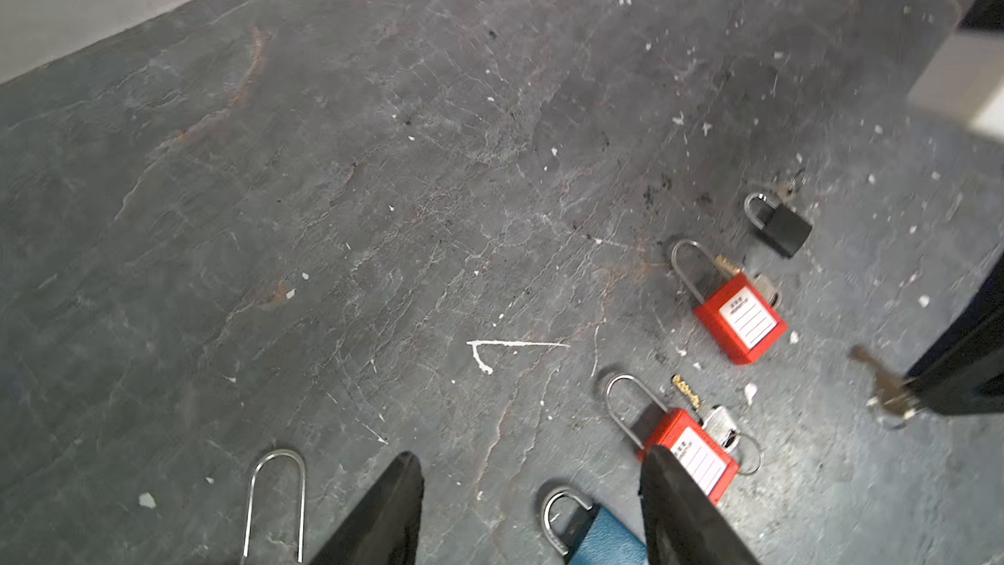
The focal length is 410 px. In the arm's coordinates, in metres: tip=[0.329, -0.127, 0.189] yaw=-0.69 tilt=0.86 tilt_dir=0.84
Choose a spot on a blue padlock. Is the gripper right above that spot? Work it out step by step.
Blue padlock: at (607, 559)
Spot straight below the gripper: (515, 445)
Offset right in the picture ≈ 0.052 m
Offset up in the picture ≈ -0.055 m
Picture right, in the arm's axes = (cos(yaw), sin(yaw)) = (cos(-0.69), sin(-0.69)) = (0.771, -0.637)
Picture up, in the arm's axes = (-sin(yaw), cos(yaw)) = (0.637, 0.771)
Move = offset right × picture right + offset up × picture up = 0.052 × (0.771, -0.637) + (-0.055) × (0.637, 0.771) = (0.005, -0.076) m
Goal = tip + move = (0.329, -0.127) + (0.005, -0.076) = (0.334, -0.203) m
Length of the move = √(0.005² + (-0.076)²) = 0.076 m
Lined up (within 0.02 m)? 0.076 ≥ 0.02, so no
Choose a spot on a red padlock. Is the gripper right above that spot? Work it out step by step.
Red padlock: at (745, 326)
Spot straight below the gripper: (515, 445)
Offset right in the picture ≈ 0.153 m
Offset up in the picture ≈ 0.067 m
Picture right, in the arm's axes = (cos(yaw), sin(yaw)) = (cos(-0.69), sin(-0.69)) = (0.771, -0.637)
Picture up, in the arm's axes = (-sin(yaw), cos(yaw)) = (0.637, 0.771)
Move = offset right × picture right + offset up × picture up = 0.153 × (0.771, -0.637) + 0.067 × (0.637, 0.771) = (0.161, -0.046) m
Goal = tip + move = (0.329, -0.127) + (0.161, -0.046) = (0.490, -0.173) m
Length of the move = √(0.161² + (-0.046)²) = 0.167 m
Lined up (within 0.02 m)? 0.167 ≥ 0.02, so no
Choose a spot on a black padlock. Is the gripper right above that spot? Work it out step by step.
Black padlock: at (785, 229)
Spot straight below the gripper: (515, 445)
Offset right in the picture ≈ 0.203 m
Offset up in the picture ≈ 0.137 m
Picture right, in the arm's axes = (cos(yaw), sin(yaw)) = (cos(-0.69), sin(-0.69)) = (0.771, -0.637)
Picture up, in the arm's axes = (-sin(yaw), cos(yaw)) = (0.637, 0.771)
Move = offset right × picture right + offset up × picture up = 0.203 × (0.771, -0.637) + 0.137 × (0.637, 0.771) = (0.244, -0.024) m
Goal = tip + move = (0.329, -0.127) + (0.244, -0.024) = (0.573, -0.151) m
Length of the move = √(0.244² + (-0.024)²) = 0.245 m
Lined up (within 0.02 m)? 0.245 ≥ 0.02, so no
